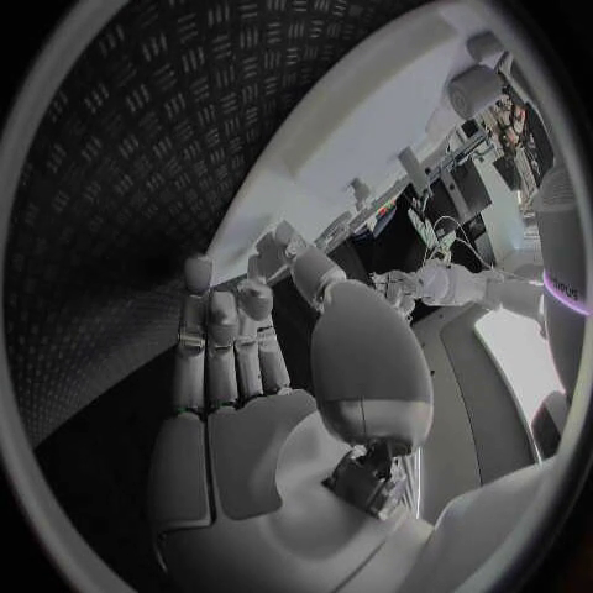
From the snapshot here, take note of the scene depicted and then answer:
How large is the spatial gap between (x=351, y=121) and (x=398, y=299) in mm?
512

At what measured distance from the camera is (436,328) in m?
2.078

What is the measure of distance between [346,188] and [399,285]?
17.73 inches

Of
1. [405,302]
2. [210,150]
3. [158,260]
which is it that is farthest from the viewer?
[405,302]

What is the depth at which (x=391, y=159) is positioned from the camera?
12.0cm

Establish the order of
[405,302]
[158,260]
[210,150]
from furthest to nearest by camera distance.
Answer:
[405,302] > [158,260] > [210,150]

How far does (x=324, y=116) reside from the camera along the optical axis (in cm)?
5.2

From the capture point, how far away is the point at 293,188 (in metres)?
0.100

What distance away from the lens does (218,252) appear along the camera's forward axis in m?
0.104

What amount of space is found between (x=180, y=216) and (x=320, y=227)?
0.202 meters

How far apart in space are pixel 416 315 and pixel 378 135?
332.1cm

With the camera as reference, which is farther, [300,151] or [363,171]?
[363,171]

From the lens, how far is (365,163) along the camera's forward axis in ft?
0.316

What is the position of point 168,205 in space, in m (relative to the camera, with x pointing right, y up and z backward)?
(-0.053, 0.031, -0.056)

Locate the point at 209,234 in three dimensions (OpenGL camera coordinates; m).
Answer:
(-0.050, 0.030, -0.092)

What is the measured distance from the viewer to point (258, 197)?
0.280ft

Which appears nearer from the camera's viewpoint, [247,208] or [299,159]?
[299,159]

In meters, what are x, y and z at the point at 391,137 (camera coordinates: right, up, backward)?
(0.066, 0.085, -0.081)

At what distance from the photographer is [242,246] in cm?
12.4

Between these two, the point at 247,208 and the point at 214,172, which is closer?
the point at 214,172

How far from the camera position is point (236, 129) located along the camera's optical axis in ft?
0.166
